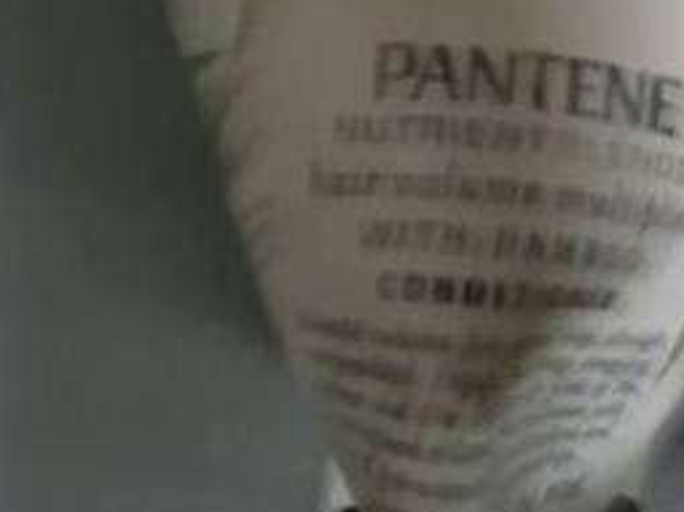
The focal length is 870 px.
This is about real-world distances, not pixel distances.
What is the distance between the point at <36, 87> and the point at <44, 475>, measured point to point? Round it. Tell me briefly.
Straight line: 2 inches.
What depth does the camera see the point at <119, 333> at? Round it. Tell me briefly.
Looks like 5 inches.
how far away is the point at <57, 473> from the point at <119, 333>
Round it. Tell me briefly.
I'd say 1 inch.
If I'm looking through this camera, how far away is the point at <36, 87>? Round it. Tell me briefly.
The camera is 5 inches from the point at <36, 87>.
